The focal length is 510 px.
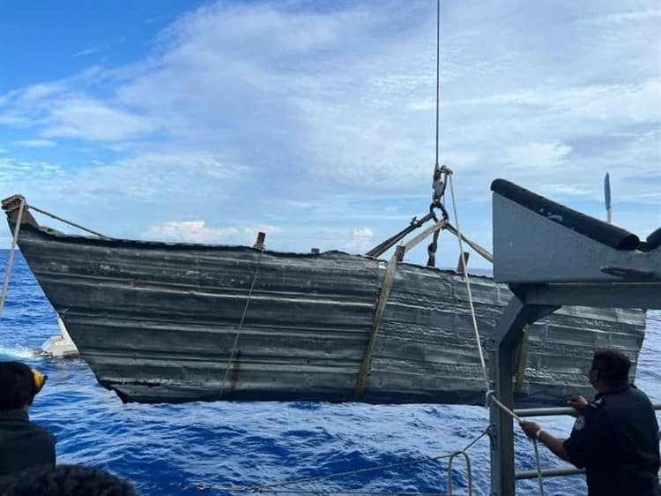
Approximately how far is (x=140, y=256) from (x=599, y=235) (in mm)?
4814

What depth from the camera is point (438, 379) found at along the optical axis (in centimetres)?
688

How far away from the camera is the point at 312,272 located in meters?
6.40

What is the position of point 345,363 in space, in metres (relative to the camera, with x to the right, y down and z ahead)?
(0.19, 1.48, 6.51)

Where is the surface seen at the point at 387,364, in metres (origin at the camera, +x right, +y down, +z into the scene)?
(0.74, 1.52, 6.64)

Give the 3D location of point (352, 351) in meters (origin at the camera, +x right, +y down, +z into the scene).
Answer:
(0.28, 1.33, 6.52)

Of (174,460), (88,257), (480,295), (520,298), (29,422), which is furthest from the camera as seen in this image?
(174,460)

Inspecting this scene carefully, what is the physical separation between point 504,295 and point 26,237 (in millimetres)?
6144

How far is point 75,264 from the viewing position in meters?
5.79

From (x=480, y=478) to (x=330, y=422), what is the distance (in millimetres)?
4844

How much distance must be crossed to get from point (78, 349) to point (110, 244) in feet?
4.22

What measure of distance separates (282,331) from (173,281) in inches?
57.3

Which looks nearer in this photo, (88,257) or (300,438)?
(88,257)

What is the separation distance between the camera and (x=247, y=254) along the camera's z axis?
6.25 metres

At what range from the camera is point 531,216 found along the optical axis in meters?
4.08

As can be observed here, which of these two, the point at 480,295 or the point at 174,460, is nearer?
the point at 480,295

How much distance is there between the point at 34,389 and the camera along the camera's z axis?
3.10 meters

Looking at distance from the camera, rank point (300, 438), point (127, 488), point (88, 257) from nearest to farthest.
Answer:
point (127, 488) → point (88, 257) → point (300, 438)

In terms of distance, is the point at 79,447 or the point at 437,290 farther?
the point at 79,447

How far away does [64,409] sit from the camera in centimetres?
1447

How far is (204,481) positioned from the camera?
9062 millimetres

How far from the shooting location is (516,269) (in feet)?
13.9

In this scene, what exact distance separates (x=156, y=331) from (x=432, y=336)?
3.55 meters
